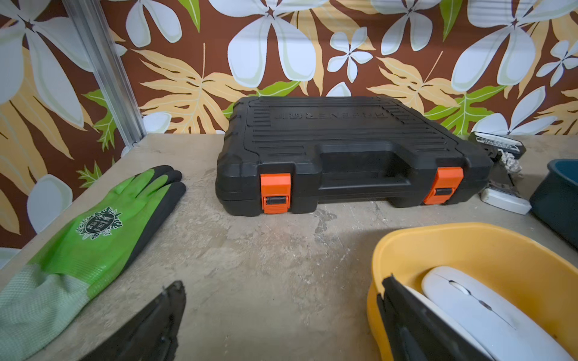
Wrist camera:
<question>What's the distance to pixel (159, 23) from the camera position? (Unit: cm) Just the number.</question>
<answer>38.3</answer>
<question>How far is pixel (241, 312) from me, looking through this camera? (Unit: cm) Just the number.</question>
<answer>18.5</answer>
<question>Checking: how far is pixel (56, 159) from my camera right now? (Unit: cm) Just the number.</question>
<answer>31.7</answer>
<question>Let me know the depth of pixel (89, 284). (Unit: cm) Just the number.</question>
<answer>19.0</answer>
